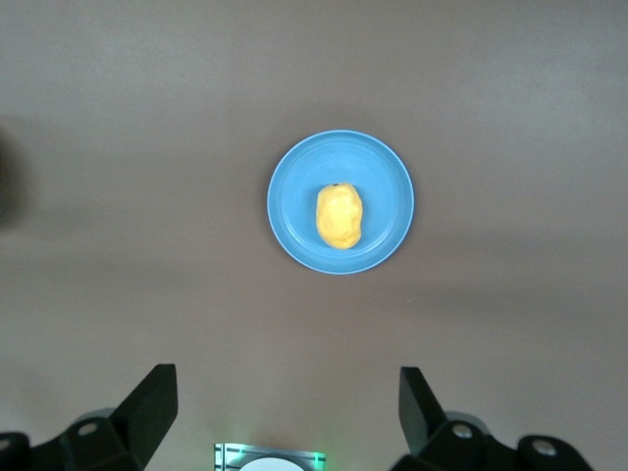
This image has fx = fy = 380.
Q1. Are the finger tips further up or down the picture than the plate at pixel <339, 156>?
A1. Down

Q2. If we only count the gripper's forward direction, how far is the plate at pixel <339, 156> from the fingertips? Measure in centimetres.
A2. About 37.1 centimetres

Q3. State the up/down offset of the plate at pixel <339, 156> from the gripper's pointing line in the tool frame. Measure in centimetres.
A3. 12.7 centimetres up

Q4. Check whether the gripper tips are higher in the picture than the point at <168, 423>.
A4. Yes

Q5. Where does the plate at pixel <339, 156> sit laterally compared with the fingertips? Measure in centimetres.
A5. 4.5 centimetres right

